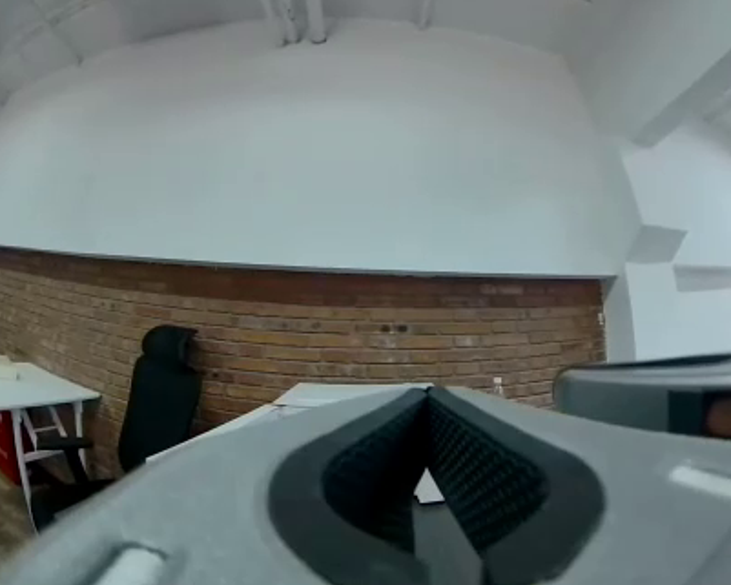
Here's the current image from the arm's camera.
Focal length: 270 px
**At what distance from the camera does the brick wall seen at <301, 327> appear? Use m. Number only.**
1.190

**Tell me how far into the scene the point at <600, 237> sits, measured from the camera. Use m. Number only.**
1.045

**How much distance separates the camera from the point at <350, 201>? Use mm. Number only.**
1122

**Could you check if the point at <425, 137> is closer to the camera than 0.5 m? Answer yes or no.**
No.

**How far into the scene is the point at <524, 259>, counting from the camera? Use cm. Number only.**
104.9

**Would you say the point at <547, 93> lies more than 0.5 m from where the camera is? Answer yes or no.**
Yes.

